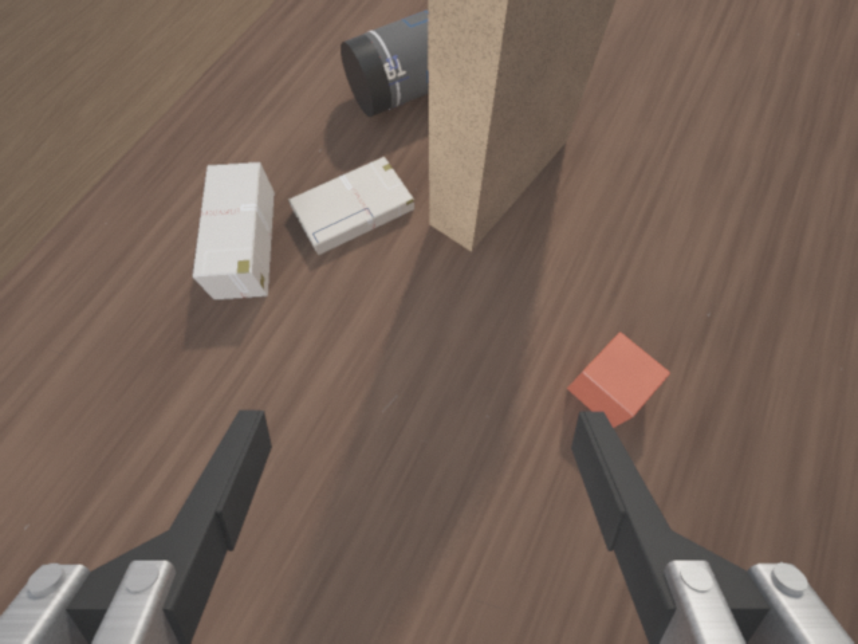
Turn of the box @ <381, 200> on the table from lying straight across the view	30 deg
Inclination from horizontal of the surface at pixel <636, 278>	0 deg
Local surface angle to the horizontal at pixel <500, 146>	90 deg
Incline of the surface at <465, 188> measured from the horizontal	90 deg
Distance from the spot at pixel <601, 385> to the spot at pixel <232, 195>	25 centimeters
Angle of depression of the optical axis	67 deg
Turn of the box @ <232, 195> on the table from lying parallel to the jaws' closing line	86 deg
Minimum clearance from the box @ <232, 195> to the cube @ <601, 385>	19 centimeters
